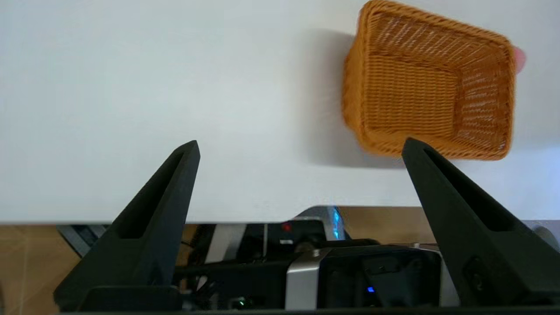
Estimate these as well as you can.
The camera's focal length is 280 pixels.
Depth reading at the surface at <254, 185> in cm? Digits only.
39.1
Who is nearer to the camera, the surface at <338, 173> or the surface at <451, 234>?
surface at <451, 234>
Give the depth of the surface at <517, 34> relative to the camera. I need it in cm. Digits only.
57.4
Judging by depth only, is the surface at <486, 175> nearer to the viewer than the surface at <210, 117>?
No
Estimate the camera's range to the surface at <120, 255>. I need it in cm. Digits only.
6.9
